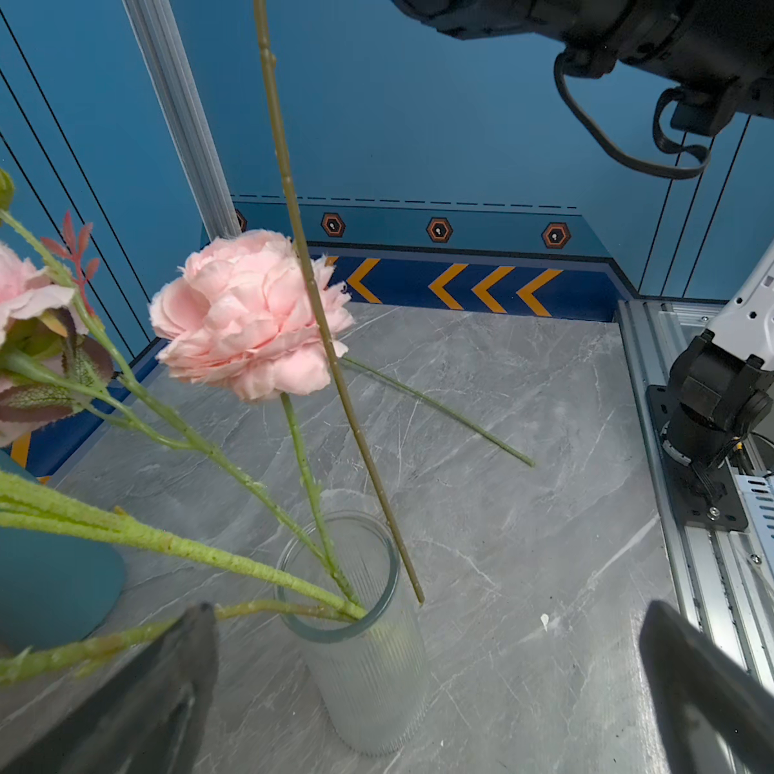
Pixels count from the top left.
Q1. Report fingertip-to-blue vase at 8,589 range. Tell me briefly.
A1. 0.420 meters, roughly.

